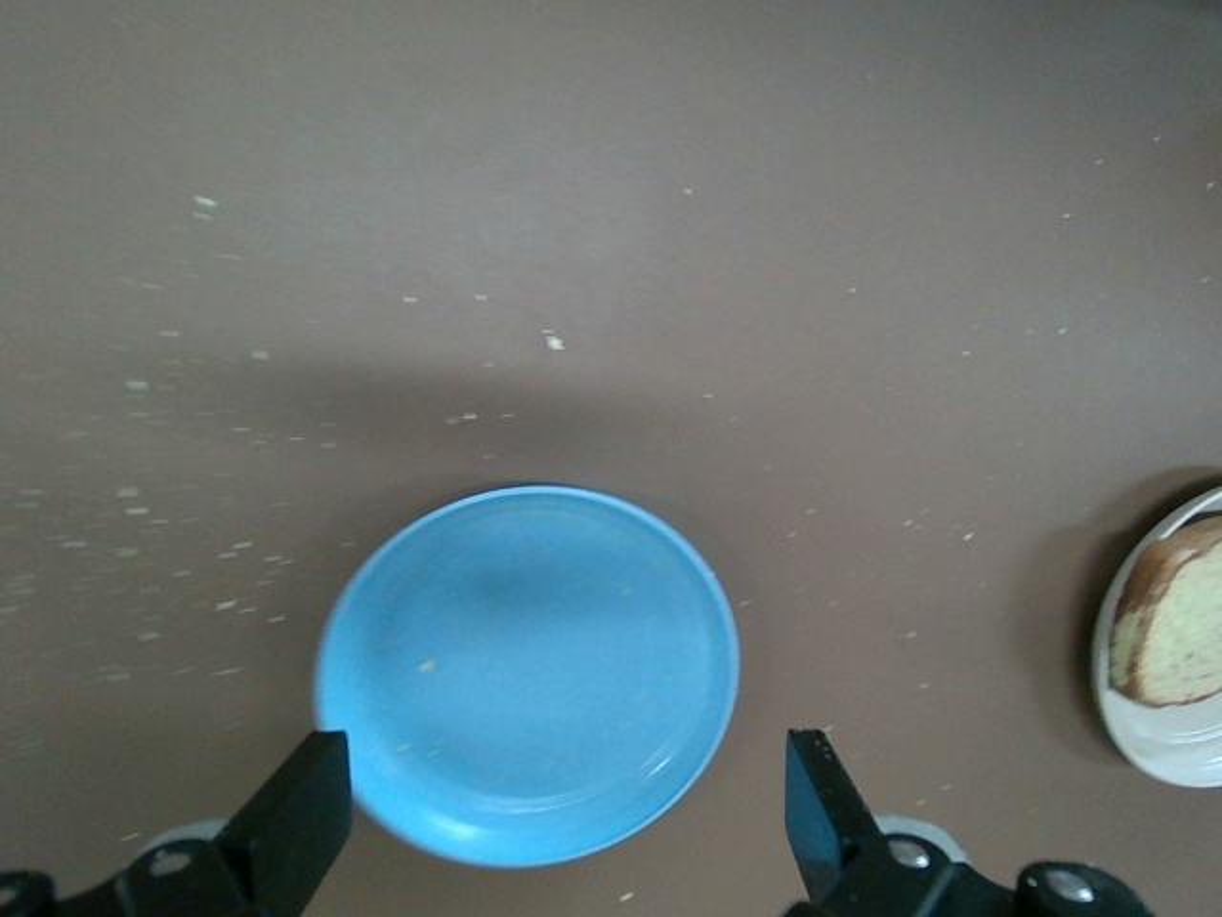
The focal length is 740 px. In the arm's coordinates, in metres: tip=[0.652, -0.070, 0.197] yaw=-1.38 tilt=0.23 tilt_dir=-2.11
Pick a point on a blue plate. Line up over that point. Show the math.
Blue plate: at (527, 673)
Where the gripper would land: (525, 508)
Offset right in the image ≈ -0.003 m
Offset up in the image ≈ -0.089 m
Image right, in the arm's axes = (cos(yaw), sin(yaw)) = (cos(-1.38), sin(-1.38)) = (0.190, -0.982)
Image up, in the arm's axes = (-sin(yaw), cos(yaw)) = (0.982, 0.190)
Move = offset right × image right + offset up × image up = -0.003 × (0.190, -0.982) + (-0.089) × (0.982, 0.190) = (-0.088, -0.014) m
Target = tip + move = (0.652, -0.070) + (-0.088, -0.014) = (0.564, -0.084) m
Distance to move = √((-0.088)² + (-0.014)²) = 0.089 m
Already lined up (within 0.02 m)? 0.089 ≥ 0.02, so no
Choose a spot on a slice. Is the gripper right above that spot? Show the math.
Slice: at (1169, 612)
Where the gripper would land: (525, 508)
Offset right in the image ≈ 0.338 m
Offset up in the image ≈ -0.075 m
Image right, in the arm's axes = (cos(yaw), sin(yaw)) = (cos(-1.38), sin(-1.38)) = (0.190, -0.982)
Image up, in the arm's axes = (-sin(yaw), cos(yaw)) = (0.982, 0.190)
Move = offset right × image right + offset up × image up = 0.338 × (0.190, -0.982) + (-0.075) × (0.982, 0.190) = (-0.009, -0.346) m
Target = tip + move = (0.652, -0.070) + (-0.009, -0.346) = (0.643, -0.416) m
Distance to move = √((-0.009)² + (-0.346)²) = 0.346 m
Lined up (within 0.02 m)? 0.346 ≥ 0.02, so no
